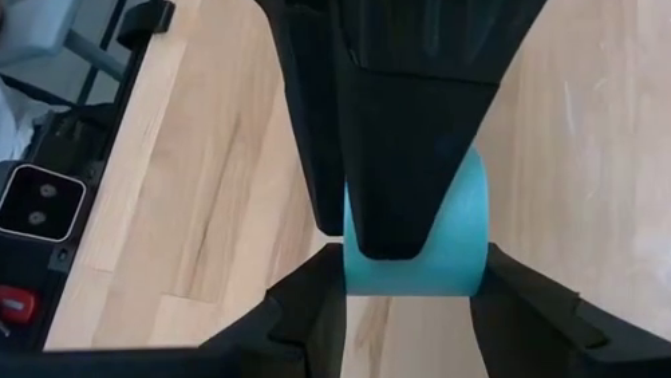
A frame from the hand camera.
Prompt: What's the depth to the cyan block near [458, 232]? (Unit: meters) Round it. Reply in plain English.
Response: From where the picture was taken, the cyan block near [458, 232] is about 0.09 meters away.

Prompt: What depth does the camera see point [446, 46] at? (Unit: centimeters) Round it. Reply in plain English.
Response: From where the picture was taken, point [446, 46] is about 7 centimeters away.

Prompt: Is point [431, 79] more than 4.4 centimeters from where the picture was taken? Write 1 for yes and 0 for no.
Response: 1

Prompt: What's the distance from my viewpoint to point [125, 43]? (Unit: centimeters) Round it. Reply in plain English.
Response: Point [125, 43] appears at a camera distance of 37 centimeters.

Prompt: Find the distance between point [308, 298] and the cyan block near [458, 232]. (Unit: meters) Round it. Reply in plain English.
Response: The segment joining point [308, 298] and the cyan block near [458, 232] has a length of 0.03 meters.

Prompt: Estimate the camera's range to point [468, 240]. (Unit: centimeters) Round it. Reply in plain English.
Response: Seen from the camera, point [468, 240] lies at a depth of 9 centimeters.

